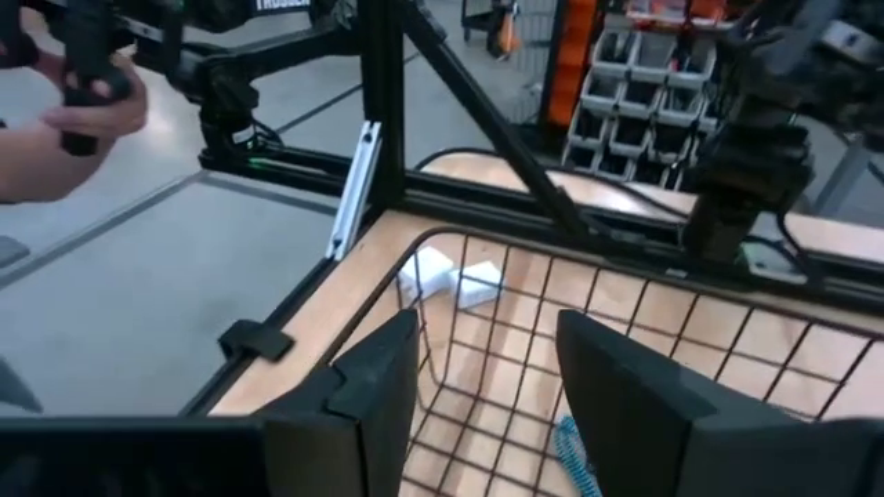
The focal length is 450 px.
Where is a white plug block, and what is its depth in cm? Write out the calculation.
Pixel: (434, 267)
Edge pixels: (399, 285), (449, 260)
Size in the image = √((449 - 399)² + (285 - 260)²) = 56 px
Actual size ≈ 5.7 cm
Distance from the camera = focal length · actual size / size in the image = 450 · 5.7 / 56 = 45.8 cm
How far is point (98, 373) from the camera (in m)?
1.31
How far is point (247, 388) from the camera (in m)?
0.34
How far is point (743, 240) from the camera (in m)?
0.42
